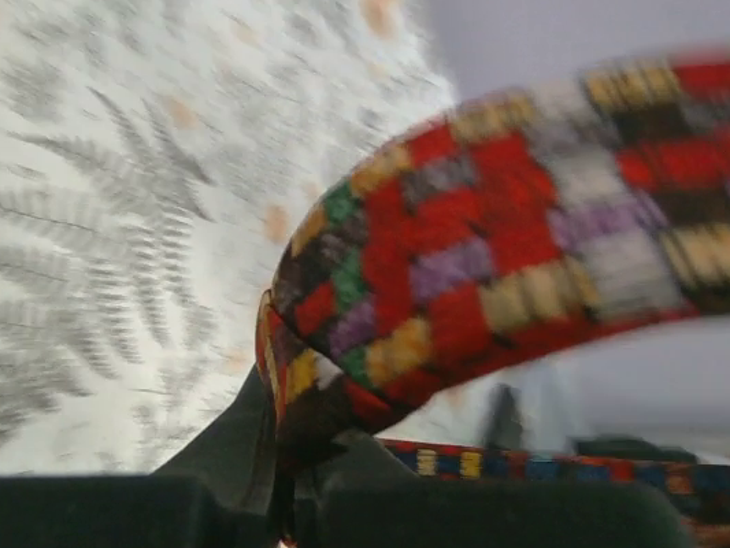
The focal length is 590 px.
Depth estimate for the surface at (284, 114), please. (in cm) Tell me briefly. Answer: 34 cm or so.
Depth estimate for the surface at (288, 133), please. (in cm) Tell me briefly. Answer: 34 cm or so.
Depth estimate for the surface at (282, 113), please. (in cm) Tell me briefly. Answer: 34 cm or so.
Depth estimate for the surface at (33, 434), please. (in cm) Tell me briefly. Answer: 19 cm or so.
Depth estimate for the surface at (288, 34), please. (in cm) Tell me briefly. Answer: 35 cm or so.
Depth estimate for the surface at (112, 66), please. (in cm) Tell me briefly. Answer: 24 cm or so.
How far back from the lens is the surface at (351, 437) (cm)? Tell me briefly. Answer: It's 9 cm away.
